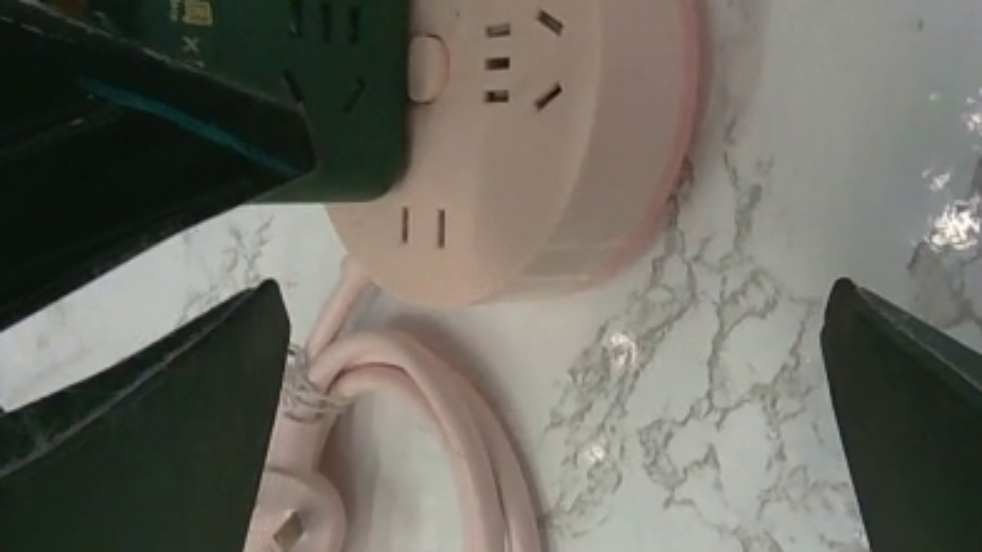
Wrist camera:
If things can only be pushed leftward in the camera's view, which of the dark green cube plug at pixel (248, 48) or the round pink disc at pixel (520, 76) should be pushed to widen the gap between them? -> the dark green cube plug
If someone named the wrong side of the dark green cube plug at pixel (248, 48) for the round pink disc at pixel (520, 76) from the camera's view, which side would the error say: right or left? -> left
